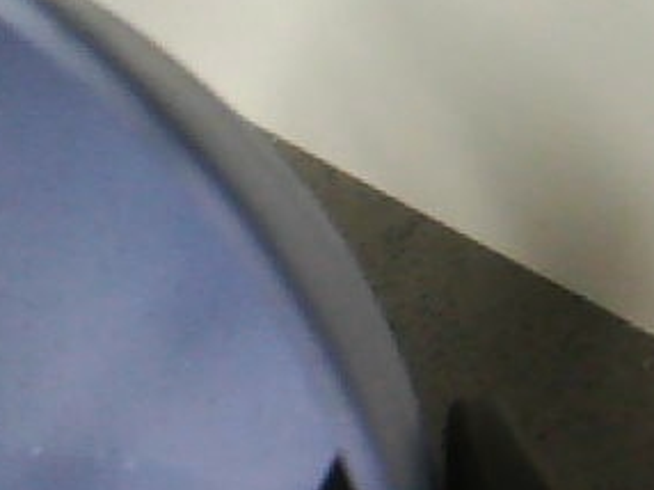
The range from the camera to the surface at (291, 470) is 13.9 cm.
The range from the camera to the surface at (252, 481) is 14.4 cm.
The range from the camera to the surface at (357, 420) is 10.0 cm.
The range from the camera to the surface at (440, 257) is 42.9 cm.
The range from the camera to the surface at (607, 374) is 38.4 cm.
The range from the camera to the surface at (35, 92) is 13.3 cm.
